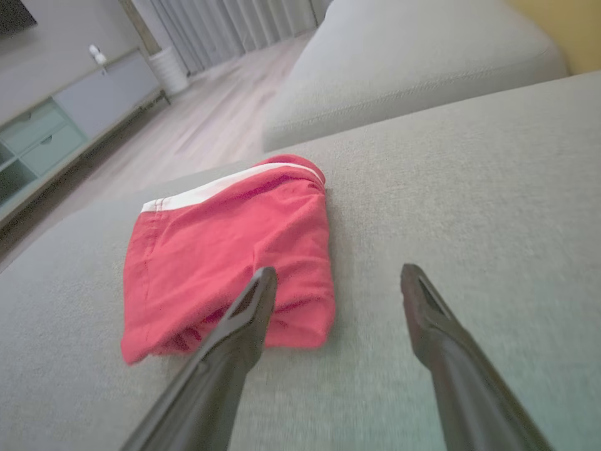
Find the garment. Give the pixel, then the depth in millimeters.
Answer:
(227, 251), 220 millimeters

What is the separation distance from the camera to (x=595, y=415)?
106 mm

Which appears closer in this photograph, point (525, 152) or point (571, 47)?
point (525, 152)

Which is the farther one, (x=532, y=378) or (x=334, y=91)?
(x=334, y=91)

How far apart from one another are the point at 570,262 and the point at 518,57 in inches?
18.78

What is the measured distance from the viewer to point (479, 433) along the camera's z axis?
2.02 inches

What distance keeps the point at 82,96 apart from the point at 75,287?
257.5 cm

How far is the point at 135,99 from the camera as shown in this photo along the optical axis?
9.243 feet

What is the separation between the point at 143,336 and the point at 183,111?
286.3cm

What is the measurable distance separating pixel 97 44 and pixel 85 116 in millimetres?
924

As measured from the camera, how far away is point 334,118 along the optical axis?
1.916 feet

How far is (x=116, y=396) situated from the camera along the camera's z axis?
217 mm

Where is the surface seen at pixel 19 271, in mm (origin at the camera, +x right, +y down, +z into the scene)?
(-412, 68, 478)

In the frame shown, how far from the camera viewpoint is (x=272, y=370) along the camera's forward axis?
18.0cm

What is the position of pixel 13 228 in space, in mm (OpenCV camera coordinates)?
(-1850, 25, 2127)

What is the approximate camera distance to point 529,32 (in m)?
0.501

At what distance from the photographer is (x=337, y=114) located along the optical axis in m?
0.581

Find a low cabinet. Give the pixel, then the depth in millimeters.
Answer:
(27, 145), 1968 millimeters

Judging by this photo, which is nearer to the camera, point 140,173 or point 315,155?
point 315,155
